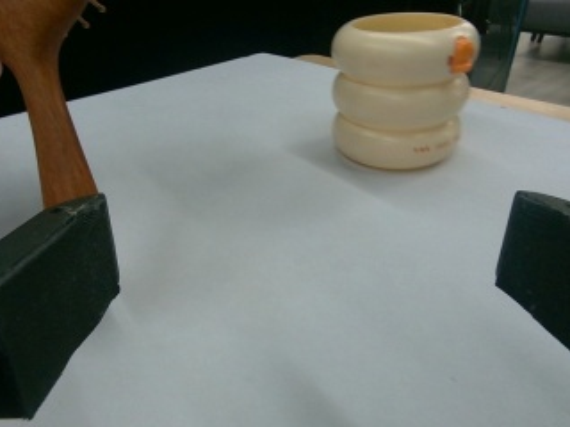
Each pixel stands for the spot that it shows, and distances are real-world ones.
### How far does the point at [501, 223] sit from the point at [399, 77]?
11.5 cm.

### How far does the point at [510, 164] sit from the cream ringed cup @ [403, 86]?
11.5 cm.

### How far does the point at [540, 228] sit from the point at [417, 56]?
20.1 cm.

### How far does the point at [148, 47] sit from the point at [120, 363]?
65.1 cm.

### Please report the distance between the lens and the point at [120, 363].
17.7 cm.

### Estimate the distance from the camera to the point at [510, 164].
30.4 cm.

### Hey, which is nearer the camera, the point at [148, 47] or the point at [501, 223]?
The point at [501, 223].

